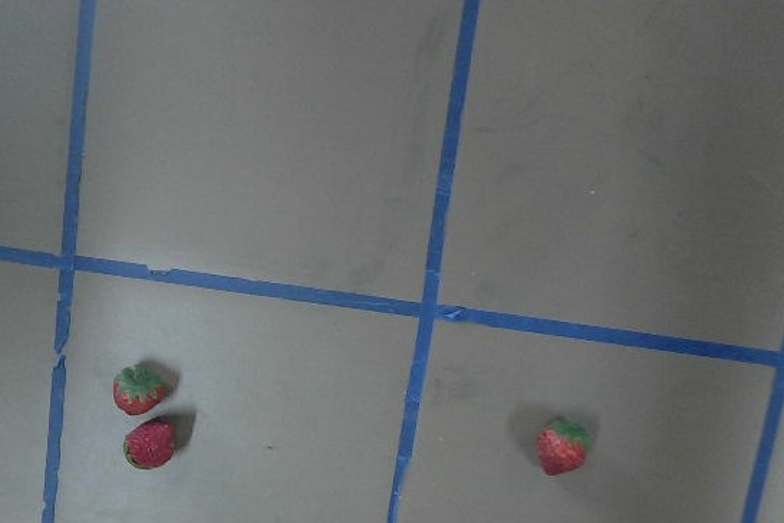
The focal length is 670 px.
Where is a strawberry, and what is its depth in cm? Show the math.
Position in the image: (563, 444)
Edges: (556, 418), (569, 470)
Apparent span = sqrt((569 - 556)^2 + (470 - 418)^2) = 54 px
Real span ≈ 3.4 cm
Distance from the camera = focal length * real span / apparent span = 670 * 3.4 / 54 = 42.2 cm
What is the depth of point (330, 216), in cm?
43.5
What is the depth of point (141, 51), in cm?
42.6
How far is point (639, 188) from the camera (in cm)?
42.4
